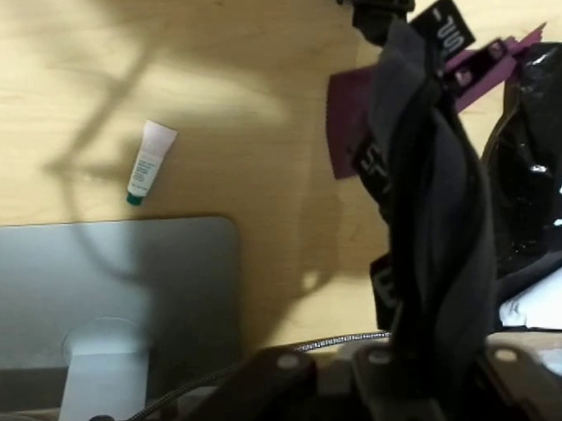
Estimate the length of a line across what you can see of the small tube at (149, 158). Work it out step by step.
Physical span ≈ 6.7 cm
Opposite edges: (131, 203), (162, 126)
Span in pixels = √((162 − 131)² + (203 − 126)²) = 83 px
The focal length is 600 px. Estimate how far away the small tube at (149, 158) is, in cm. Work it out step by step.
Depth = focal length × physical span / span in pixels = 600 × 6.7 / 83 = 48.4 cm
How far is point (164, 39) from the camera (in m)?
0.430
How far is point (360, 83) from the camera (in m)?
0.465
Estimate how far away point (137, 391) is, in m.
0.532
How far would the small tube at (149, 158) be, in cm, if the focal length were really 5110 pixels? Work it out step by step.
Depth = focal length × physical span / span in pixels = 5110 × 6.7 / 83 = 412.5 cm
